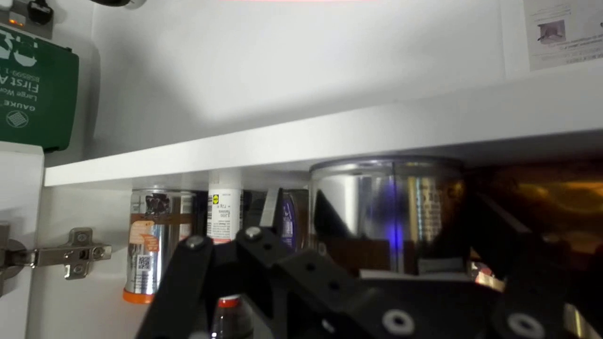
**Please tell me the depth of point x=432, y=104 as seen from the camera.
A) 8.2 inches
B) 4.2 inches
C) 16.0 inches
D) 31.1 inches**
B

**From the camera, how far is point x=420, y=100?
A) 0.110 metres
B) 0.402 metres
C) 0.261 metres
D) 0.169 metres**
A

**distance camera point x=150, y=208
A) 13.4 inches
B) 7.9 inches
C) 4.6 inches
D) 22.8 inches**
A

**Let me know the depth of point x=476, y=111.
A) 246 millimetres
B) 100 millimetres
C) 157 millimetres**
B

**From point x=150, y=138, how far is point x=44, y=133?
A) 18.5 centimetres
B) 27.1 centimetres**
B

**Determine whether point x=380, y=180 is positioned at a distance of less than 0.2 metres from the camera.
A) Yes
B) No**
A

